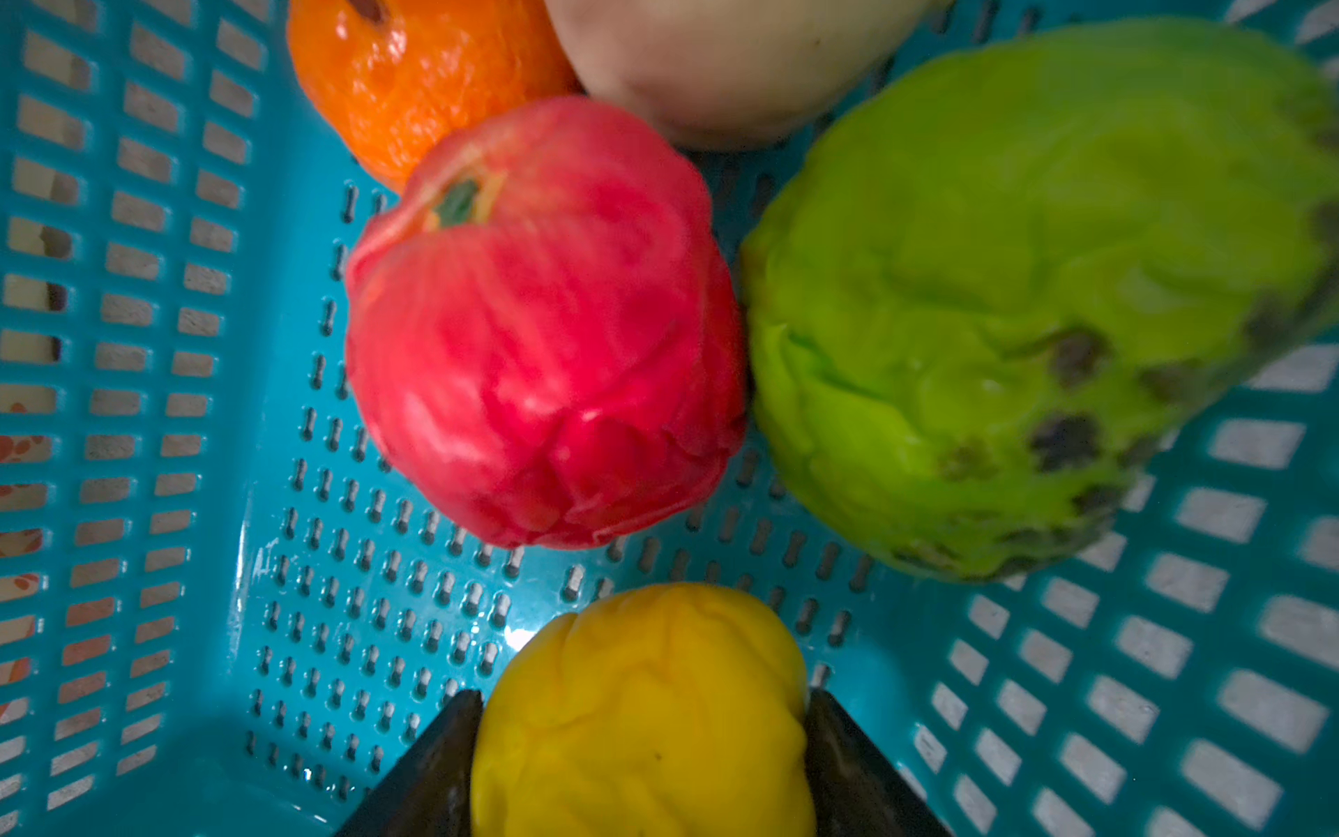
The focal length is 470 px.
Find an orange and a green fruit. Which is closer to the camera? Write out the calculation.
Orange: at (406, 68), depth ≈ 8.3 cm
Green fruit: at (1043, 248), depth ≈ 4.6 cm
Depths: 4.6 < 8.3
Closer to the camera: green fruit
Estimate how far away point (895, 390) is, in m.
0.056
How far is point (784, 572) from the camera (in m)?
0.124
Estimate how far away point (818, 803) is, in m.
0.078
